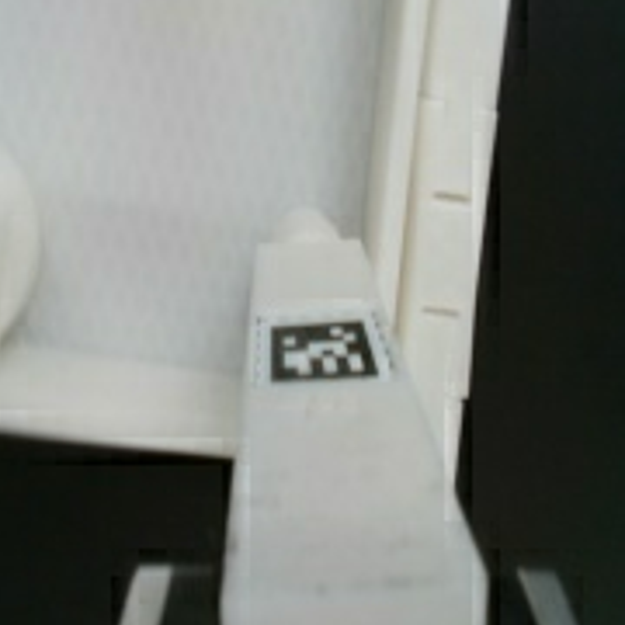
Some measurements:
Prompt: Where along the depth axis is point [50, 71], counting from the camera (metres)? Format: JSON
Response: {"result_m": 0.169}

Prompt: Please compute the straight-line distance between point [15, 192] and the panel located at [161, 130]. [metres] Format: JSON
Response: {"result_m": 0.044}

Prompt: What is the distance between the camera and point [289, 8] (metres)? Format: JSON
Response: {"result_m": 0.174}

Prompt: Report the point-to-point distance between point [491, 119] and point [50, 71]. [metres] Format: JSON
Response: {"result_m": 0.133}

Prompt: I'd like the distance from the camera to the panel located at [161, 130]. [metres] Format: JSON
Response: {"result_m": 0.176}

Prompt: Point [15, 192] or point [539, 397]: which one is nearer the camera? Format: JSON
Response: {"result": "point [15, 192]"}

